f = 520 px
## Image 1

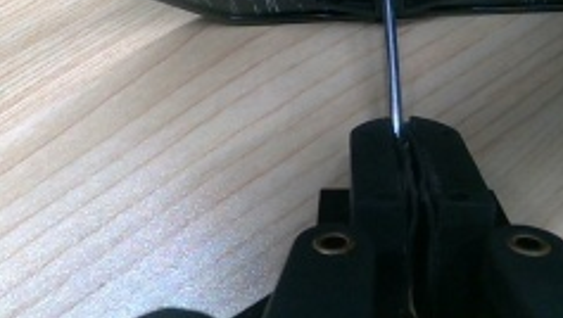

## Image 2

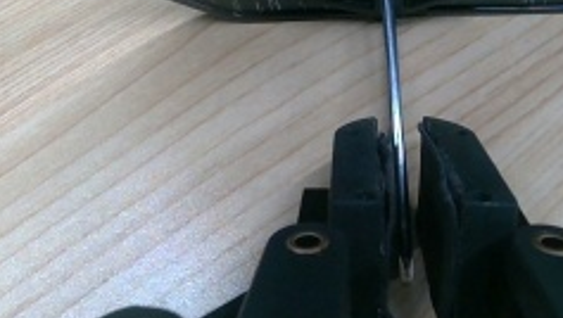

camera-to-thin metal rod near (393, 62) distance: 10.1 centimeters
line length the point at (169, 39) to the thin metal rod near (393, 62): 7.4 centimeters
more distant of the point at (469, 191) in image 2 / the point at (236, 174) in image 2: The point at (236, 174) in image 2
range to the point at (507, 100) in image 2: 11.6 centimeters
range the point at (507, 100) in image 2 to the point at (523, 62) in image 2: 1.3 centimeters
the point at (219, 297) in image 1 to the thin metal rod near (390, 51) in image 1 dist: 6.0 centimeters
